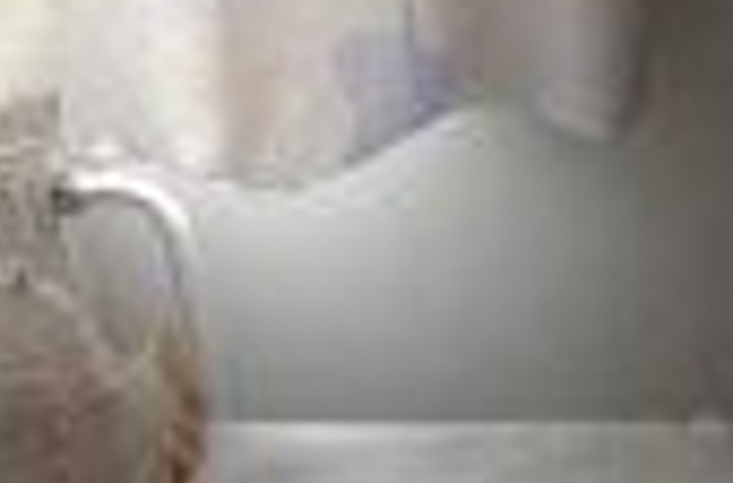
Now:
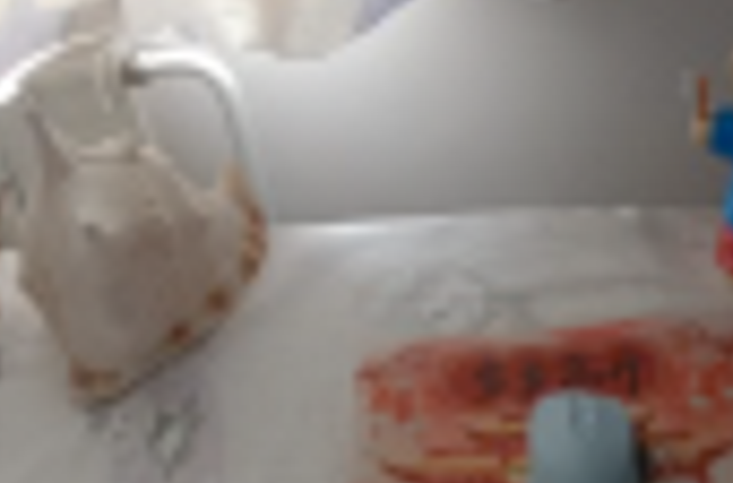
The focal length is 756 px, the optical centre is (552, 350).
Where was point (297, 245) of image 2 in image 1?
[249, 451]
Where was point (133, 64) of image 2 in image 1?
[65, 185]
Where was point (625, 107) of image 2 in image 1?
[673, 294]
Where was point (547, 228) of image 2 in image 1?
[604, 448]
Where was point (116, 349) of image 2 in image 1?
out of view
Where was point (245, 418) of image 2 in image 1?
out of view
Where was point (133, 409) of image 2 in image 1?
out of view
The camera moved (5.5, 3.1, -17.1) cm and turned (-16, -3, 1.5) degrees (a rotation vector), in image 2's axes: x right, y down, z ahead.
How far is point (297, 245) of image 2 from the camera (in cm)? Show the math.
Match in image 1: (249, 451)
Lens distortion: too large to triangulate
Depth ~ 57.5 cm
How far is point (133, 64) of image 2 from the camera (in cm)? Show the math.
Match in image 1: (65, 185)
Lens distortion: too large to triangulate
Depth ~ 64.3 cm
